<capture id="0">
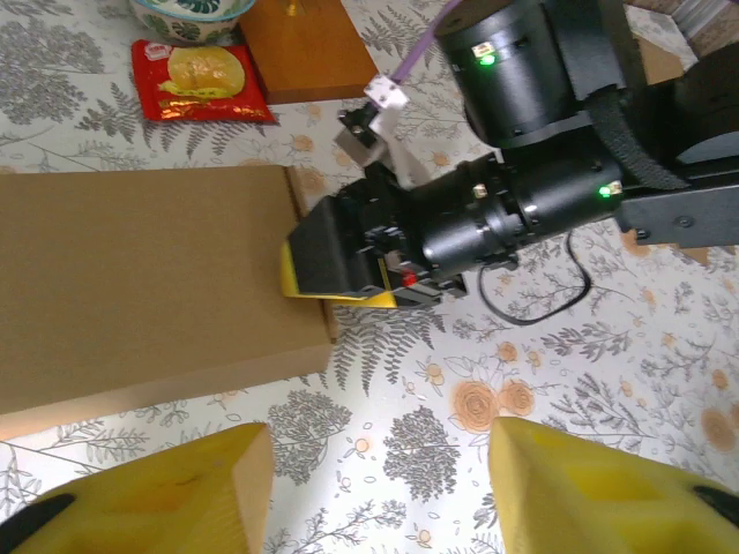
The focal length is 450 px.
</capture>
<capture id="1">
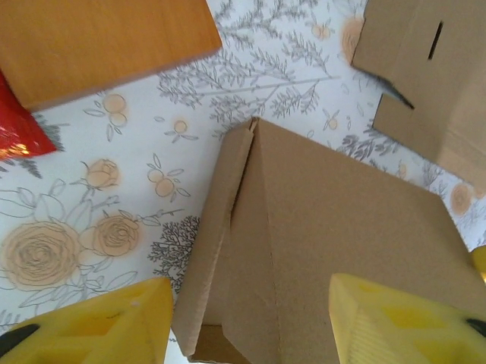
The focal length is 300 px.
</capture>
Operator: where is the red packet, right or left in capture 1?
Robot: Left
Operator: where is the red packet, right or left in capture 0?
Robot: Left
